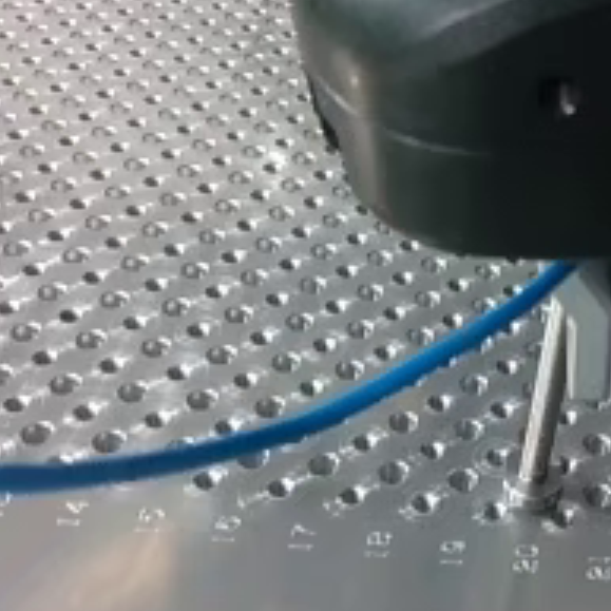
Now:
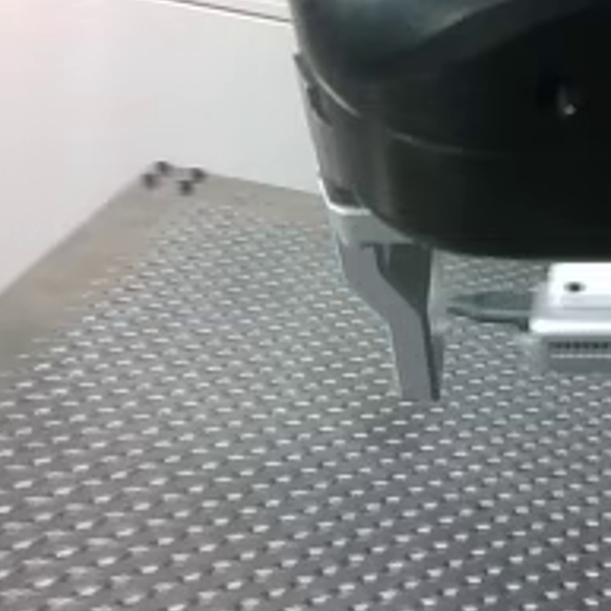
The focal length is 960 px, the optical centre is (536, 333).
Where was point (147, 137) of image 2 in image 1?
out of view
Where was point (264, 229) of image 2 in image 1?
out of view
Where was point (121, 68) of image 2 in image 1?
out of view
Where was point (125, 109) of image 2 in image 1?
out of view
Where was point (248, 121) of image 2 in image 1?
out of view
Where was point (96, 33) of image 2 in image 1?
out of view
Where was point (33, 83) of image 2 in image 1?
out of view
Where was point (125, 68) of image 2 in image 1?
out of view
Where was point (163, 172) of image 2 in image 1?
out of view
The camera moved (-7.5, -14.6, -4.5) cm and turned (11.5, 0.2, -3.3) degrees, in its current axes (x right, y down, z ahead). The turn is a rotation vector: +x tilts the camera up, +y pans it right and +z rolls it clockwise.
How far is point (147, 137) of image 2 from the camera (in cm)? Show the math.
Same point in image 1: out of view, so can't triangulate
Estimated depth ≈ 132.3 cm
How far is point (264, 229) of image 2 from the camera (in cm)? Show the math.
Same point in image 1: out of view, so can't triangulate
Estimated depth ≈ 77.7 cm
